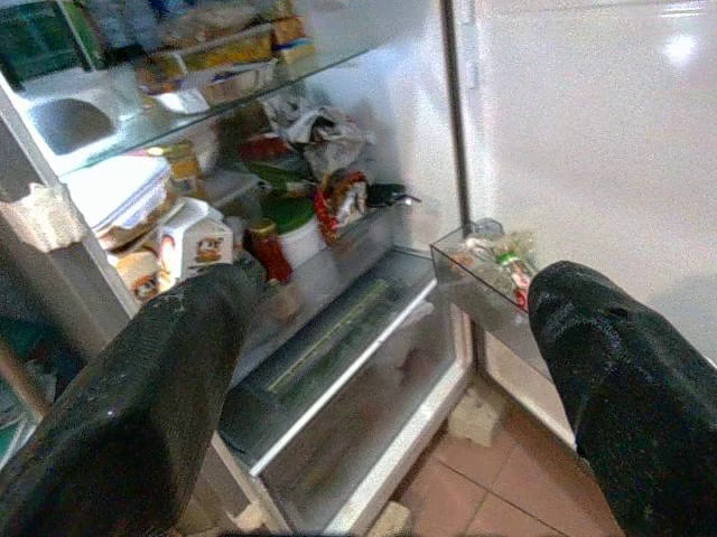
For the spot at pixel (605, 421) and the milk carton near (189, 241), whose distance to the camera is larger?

My answer is the milk carton near (189, 241).

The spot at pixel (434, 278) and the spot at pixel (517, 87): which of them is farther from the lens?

The spot at pixel (434, 278) is the farther one.

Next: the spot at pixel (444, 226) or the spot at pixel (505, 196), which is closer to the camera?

Pretty sure it's the spot at pixel (505, 196).

